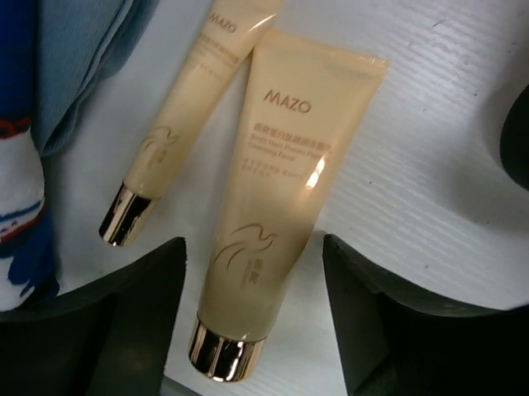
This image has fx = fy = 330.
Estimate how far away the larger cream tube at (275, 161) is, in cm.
13.5
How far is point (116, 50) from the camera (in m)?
0.137
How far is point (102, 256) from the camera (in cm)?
16.8
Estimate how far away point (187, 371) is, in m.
0.177
